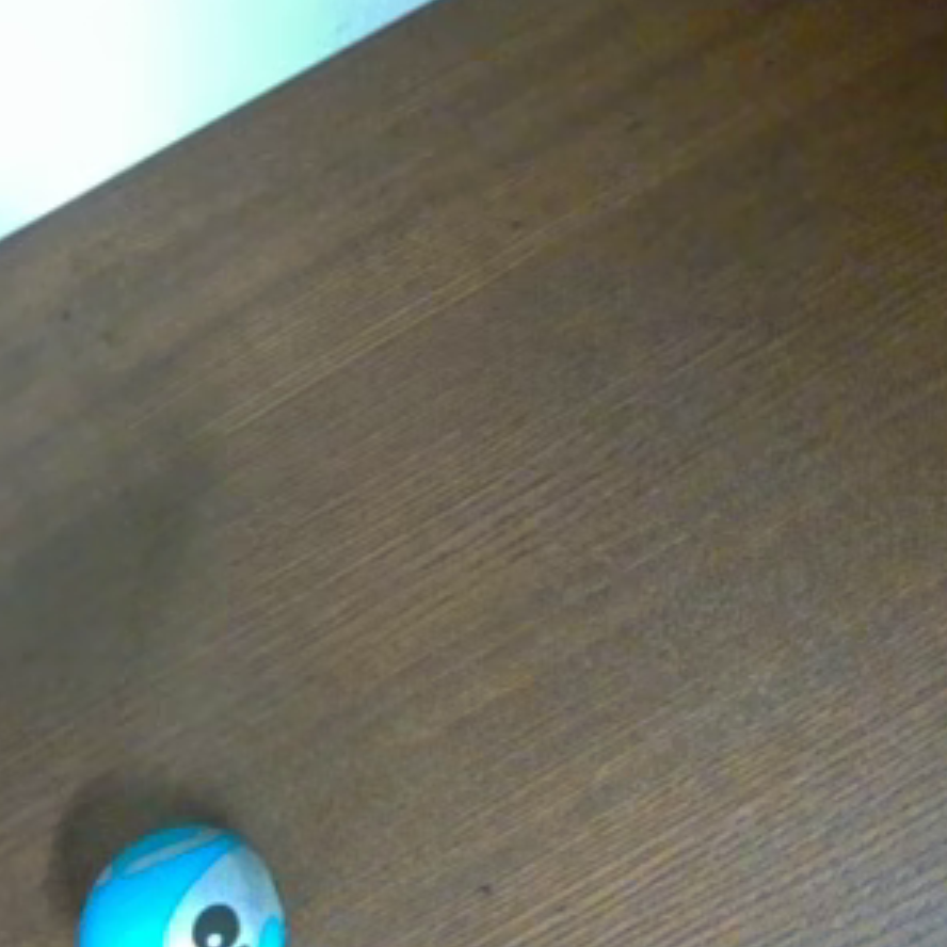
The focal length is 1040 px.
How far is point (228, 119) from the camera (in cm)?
47.4
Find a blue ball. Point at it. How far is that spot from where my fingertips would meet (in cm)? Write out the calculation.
Where the fingertips would meet: pixel (420, 809), depth ≈ 9.5 cm
Blue ball: pixel (187, 929), depth ≈ 28.1 cm
Forward = object depth − fingertip depth = 28.1 − 9.5 = 18.6 cm
Right of the fingertips ≈ -6.4 cm
Down from the fingertips ≈ 10.2 cm
Straight-line distance = √(forward² + right² + down²) = √(18.6² + (-6.4)² + 10.2²) = 22.2 cm
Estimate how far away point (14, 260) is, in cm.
46.2
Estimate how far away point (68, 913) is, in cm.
34.3
